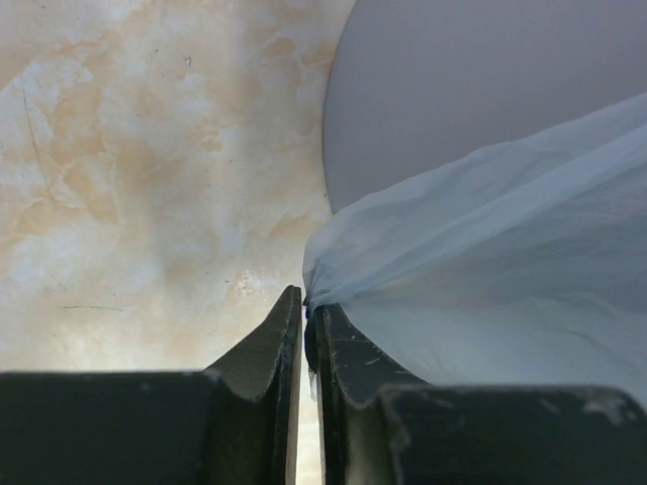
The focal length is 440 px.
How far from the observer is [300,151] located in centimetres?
18.1

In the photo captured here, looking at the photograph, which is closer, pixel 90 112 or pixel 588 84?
pixel 90 112

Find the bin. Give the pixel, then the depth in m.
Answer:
[478, 80], 0.179 m

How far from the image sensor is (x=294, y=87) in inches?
6.77

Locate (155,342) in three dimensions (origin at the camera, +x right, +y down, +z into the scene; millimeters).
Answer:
(-65, 38, 166)

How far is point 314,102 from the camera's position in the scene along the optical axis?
0.179 meters

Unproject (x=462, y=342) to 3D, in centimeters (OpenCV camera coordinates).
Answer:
(6.1, 4.4, 19.5)

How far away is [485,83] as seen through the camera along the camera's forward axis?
0.588 ft

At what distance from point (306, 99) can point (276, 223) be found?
52 millimetres

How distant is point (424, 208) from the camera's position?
0.179m

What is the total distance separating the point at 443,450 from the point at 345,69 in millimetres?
172

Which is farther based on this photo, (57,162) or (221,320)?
(221,320)

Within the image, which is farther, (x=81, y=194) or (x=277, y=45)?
(x=277, y=45)

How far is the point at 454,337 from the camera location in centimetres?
19.4

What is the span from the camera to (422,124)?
184mm

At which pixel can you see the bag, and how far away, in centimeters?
[529, 263], 18.6 centimeters

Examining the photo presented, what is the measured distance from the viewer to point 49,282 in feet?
0.459

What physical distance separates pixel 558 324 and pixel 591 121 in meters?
0.086

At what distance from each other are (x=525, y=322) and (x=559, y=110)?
0.091 metres
